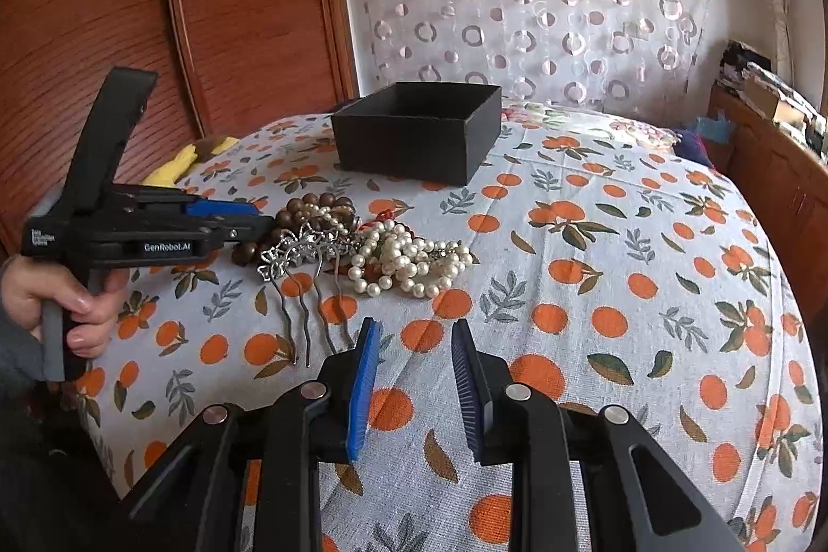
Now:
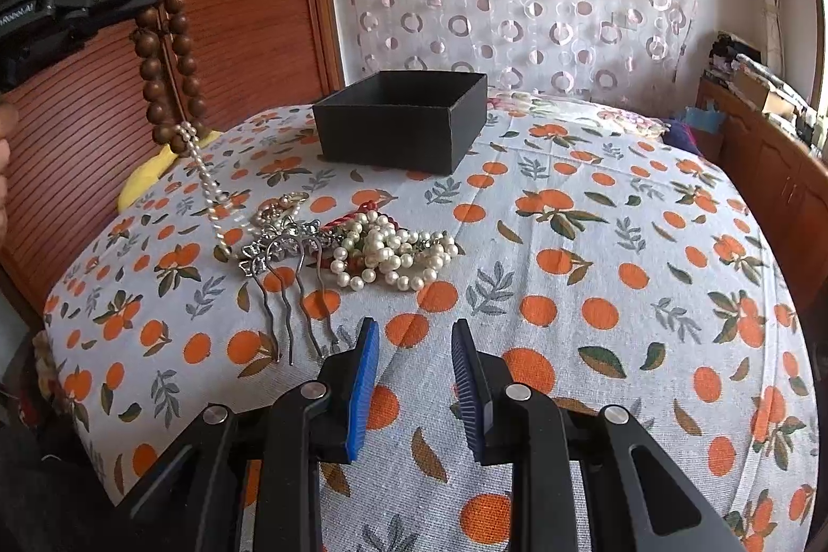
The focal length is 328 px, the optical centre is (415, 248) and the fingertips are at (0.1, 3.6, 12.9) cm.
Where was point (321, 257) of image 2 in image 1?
[338, 264]
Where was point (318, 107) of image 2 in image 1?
[336, 116]
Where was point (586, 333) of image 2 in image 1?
[595, 341]
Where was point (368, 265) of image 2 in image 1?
[385, 272]
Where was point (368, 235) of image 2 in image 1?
[385, 243]
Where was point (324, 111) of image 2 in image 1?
[342, 121]
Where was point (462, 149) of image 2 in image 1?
[477, 160]
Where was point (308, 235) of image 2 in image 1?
[326, 242]
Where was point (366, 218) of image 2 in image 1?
[383, 226]
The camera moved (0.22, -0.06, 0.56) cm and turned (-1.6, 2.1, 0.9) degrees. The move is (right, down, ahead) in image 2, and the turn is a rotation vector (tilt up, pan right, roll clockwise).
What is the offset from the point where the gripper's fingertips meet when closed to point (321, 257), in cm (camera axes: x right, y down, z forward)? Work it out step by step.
Match in image 1: (338, 264)
Lens distortion: small
Without the rotation = (338, 264) rotated by (1.6, -2.1, -0.9) degrees = (325, 256)
Disparity in x = 325 - 321 = 4 px, too small to triangulate
Depth by eye: about 19.6 cm
Right of the camera: about -5.8 cm
Down from the camera: about 0.6 cm
From the fingertips = (right, down, depth) - fingertips = (-5.8, 0.6, 19.6) - (0.1, 3.6, 12.9) = (-5.9, -3.0, 6.7) cm
If I closed now, would that point be between the fingertips? no
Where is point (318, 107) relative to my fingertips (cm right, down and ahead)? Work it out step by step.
Match in image 1: (336, 116)
Lens distortion: too large to triangulate
Depth by eye: about 25.6 cm
Right of the camera: about -8.4 cm
Down from the camera: about -12.2 cm
From the fingertips = (right, down, depth) - fingertips = (-8.4, -12.2, 25.6) - (0.1, 3.6, 12.9) = (-8.5, -15.8, 12.7) cm
If I closed now, would that point be between the fingertips? no
